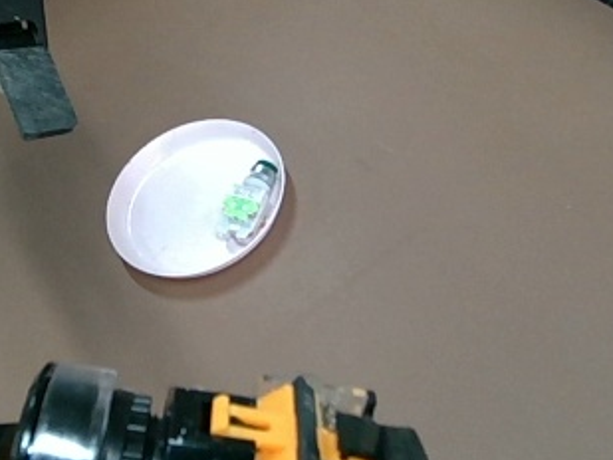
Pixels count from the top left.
Say how much deeper point (70, 32) sits than the pink plate @ (151, 219). Measure in inches. 8.1 in
Say how much deeper point (262, 36) sits than point (606, 312). Measure in inches. 10.1 in
Say how much deeper point (82, 2) sits than point (270, 213). Measure in inches. 10.5 in
Checking: how far is point (211, 229) from my camera right now, in inches? 28.1 in
What distance is point (324, 240) from the camera at, in inches? 27.3 in
distance the pink plate @ (151, 219) and point (211, 229)
Measure in inches. 2.6 in
